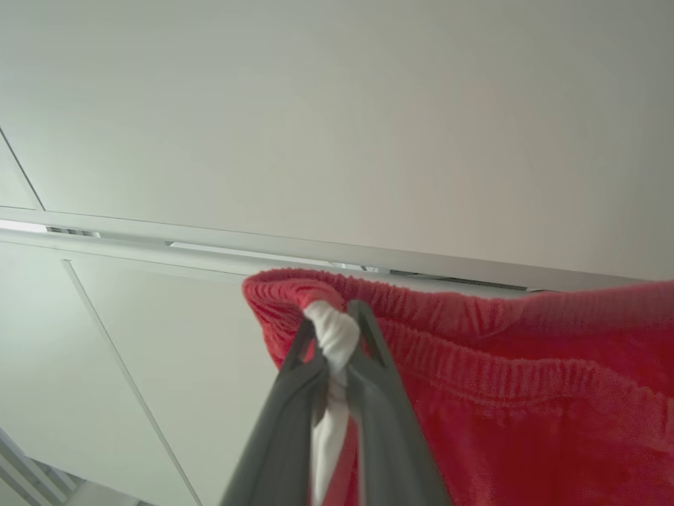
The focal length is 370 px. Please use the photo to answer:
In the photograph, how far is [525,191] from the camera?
12.39 inches

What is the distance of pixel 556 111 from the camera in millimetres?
277

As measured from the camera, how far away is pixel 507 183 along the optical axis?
315 mm

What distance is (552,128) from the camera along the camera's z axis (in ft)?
0.931

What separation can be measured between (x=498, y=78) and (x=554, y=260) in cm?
17.4

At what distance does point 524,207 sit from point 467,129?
0.087m

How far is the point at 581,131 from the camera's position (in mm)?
279

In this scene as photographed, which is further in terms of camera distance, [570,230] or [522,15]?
[570,230]

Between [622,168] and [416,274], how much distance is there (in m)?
0.201

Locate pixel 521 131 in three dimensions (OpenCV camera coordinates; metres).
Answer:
(0.146, -0.097, 0.290)

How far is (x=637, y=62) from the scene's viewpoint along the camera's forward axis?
246 mm

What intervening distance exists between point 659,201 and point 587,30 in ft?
0.484

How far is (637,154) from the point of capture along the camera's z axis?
0.908ft

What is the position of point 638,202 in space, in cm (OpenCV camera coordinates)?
(24.5, -4.1, 29.4)

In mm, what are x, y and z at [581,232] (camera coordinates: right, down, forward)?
(214, -18, 321)

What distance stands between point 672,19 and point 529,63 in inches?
3.47

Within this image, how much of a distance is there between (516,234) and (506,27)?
17.1 cm

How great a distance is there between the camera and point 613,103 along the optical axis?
264 millimetres

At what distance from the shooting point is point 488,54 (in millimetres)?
269
